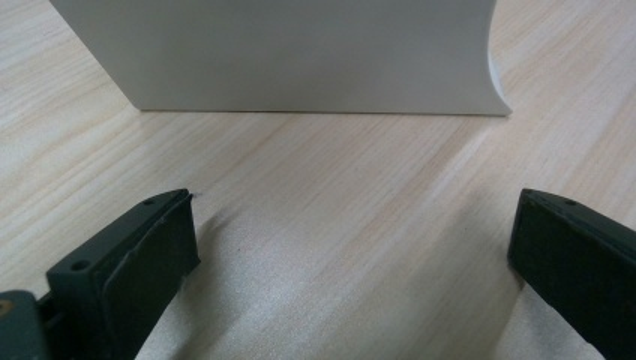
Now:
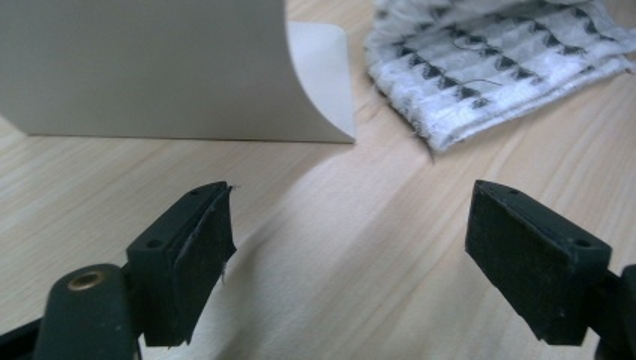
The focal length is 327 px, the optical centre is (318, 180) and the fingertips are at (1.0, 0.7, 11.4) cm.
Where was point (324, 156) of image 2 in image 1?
[476, 132]
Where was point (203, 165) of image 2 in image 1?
[337, 143]
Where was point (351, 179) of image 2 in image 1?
[513, 158]
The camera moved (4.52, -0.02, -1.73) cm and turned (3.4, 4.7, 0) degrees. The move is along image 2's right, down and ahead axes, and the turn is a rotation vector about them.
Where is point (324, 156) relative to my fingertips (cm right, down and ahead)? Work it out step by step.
Match in image 1: (476, 132)
Lens distortion: small
With the camera's turn undone = (476, 132) rotated by (-3.4, -4.7, 0) degrees = (443, 153)
Parallax in x = 443 − 324 = 119 px
Pixels from centre = 443 − 318 = 125 px
Depth = (focal length × move right − pixels from centre × move ahead) / parallax = (327 × 4.52 − 125 × (-1.73)) / 119 = (1478.04 − (-216.25)) / 119 = 1694.29 / 119 = 14.2 cm
Right of the camera = (x − centre x) × depth / focal length = (324 − 318) × 14.2 / 327 = 0.3 cm
Down from the camera = (y − centre y) × depth / focal length = (156 − 180) × 14.2 / 327 = -1.0 cm
From the fingertips = (right, down, depth) − fingertips = (0.3, -1.0, 14.2) − (1.0, 0.7, 11.4) = (-0.7, -1.7, 2.8) cm
Between the fingers? no
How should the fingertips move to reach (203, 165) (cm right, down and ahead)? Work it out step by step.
Match in image 1: (337, 143)
Lens distortion: small
With the camera's turn undone = (337, 143) rotated by (-3.4, -4.7, 0) degrees = (310, 163)
Parallax in x = 310 − 203 = 107 px
Pixels from centre = 310 − 318 = -8 px
Depth = (focal length × move right − pixels from centre × move ahead) / parallax = (327 × 4.52 − (-8) × (-1.73)) / 107 = (1478.04 − 13.84) / 107 = 1464.2 / 107 = 13.7 cm
Right of the camera = (x − centre x) × depth / focal length = (203 − 318) × 13.7 / 327 = -4.8 cm
Down from the camera = (y − centre y) × depth / focal length = (165 − 180) × 13.7 / 327 = -0.6 cm
From the fingertips = (right, down, depth) − fingertips = (-4.8, -0.6, 13.7) − (1.0, 0.7, 11.4) = (-5.8, -1.3, 2.3) cm
Between the fingers? no
